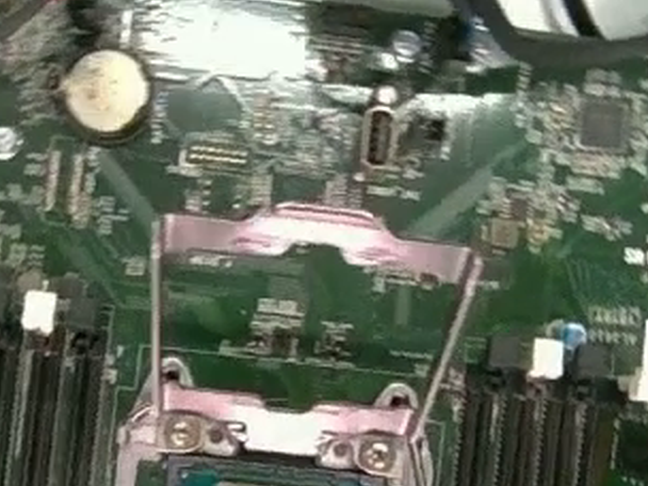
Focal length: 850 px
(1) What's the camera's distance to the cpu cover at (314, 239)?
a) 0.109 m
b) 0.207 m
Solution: b)
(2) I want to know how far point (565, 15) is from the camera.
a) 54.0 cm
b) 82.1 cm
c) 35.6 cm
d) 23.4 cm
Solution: d)
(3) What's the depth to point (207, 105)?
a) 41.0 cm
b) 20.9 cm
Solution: b)
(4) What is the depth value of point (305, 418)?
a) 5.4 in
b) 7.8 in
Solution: b)
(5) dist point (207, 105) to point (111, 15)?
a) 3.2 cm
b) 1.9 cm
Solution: a)
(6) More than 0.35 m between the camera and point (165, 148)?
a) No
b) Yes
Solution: a)
